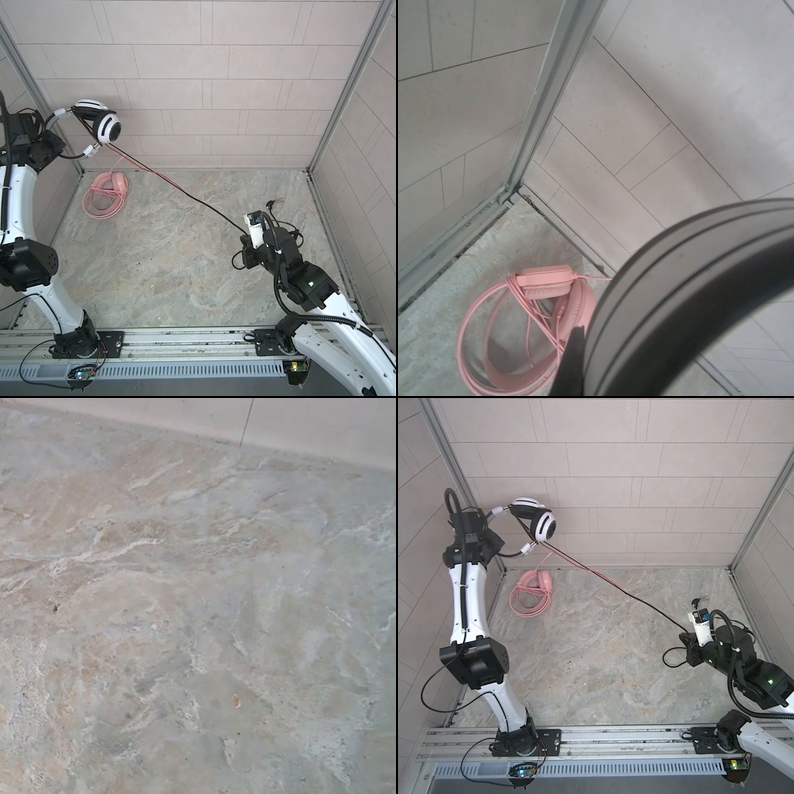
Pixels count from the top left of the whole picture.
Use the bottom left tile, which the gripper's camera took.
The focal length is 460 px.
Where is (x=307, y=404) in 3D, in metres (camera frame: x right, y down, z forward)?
(0.103, -0.187, 0.601)

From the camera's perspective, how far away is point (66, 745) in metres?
0.343

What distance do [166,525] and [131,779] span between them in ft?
0.858

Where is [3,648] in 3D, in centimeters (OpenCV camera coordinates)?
(-17.3, 4.3, 38.6)

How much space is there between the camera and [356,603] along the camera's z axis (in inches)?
19.00

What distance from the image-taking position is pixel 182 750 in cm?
36.1

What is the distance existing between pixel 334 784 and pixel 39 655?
0.247 meters

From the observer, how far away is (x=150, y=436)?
1.982 ft

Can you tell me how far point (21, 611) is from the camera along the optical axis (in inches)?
16.30

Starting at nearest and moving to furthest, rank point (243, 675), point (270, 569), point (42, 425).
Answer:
point (243, 675)
point (270, 569)
point (42, 425)

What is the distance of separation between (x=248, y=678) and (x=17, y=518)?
286 millimetres

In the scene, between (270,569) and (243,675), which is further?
(270,569)

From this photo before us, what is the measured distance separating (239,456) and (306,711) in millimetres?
304

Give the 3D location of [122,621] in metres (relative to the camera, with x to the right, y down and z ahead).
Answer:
(-0.070, 0.023, 0.427)

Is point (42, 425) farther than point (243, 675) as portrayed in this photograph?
Yes

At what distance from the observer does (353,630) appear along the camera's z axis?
46.3 centimetres

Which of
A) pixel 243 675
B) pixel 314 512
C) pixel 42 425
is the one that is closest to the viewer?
pixel 243 675

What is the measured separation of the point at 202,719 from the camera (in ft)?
1.251

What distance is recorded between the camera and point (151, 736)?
363 mm

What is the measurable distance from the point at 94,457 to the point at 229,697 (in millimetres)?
324

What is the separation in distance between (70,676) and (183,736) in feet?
0.342

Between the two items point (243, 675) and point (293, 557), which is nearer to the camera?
point (243, 675)

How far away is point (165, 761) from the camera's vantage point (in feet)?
1.157
